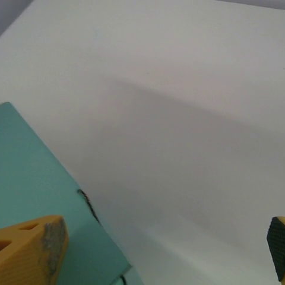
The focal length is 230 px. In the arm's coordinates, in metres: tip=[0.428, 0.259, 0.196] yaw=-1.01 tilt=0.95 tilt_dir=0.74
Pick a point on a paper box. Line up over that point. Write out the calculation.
Paper box: pixel (22, 172)
Where the gripper would land: (208, 248)
Offset right in the picture ≈ -0.085 m
Offset up in the picture ≈ 0.033 m
Picture right, in the arm's axes = (cos(yaw), sin(yaw)) = (cos(-1.01), sin(-1.01)) = (0.532, -0.847)
Picture up, in the arm's axes = (-sin(yaw), cos(yaw)) = (0.847, 0.532)
Move = offset right · picture right + offset up · picture up = -0.085 · (0.532, -0.847) + 0.033 · (0.847, 0.532) = (-0.017, 0.090) m
Target = tip + move = (0.428, 0.259) + (-0.017, 0.090) = (0.411, 0.349) m
Length of the move = √((-0.017)² + 0.090²) = 0.092 m
Lined up before moving (within 0.02 m)? 0.092 ≥ 0.02, so no
